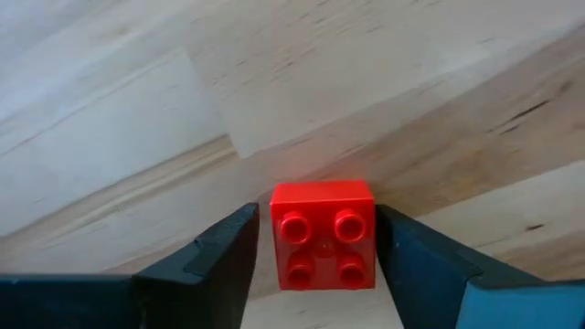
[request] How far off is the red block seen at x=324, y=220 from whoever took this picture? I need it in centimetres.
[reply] 9
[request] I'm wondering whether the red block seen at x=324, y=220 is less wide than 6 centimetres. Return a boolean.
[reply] True
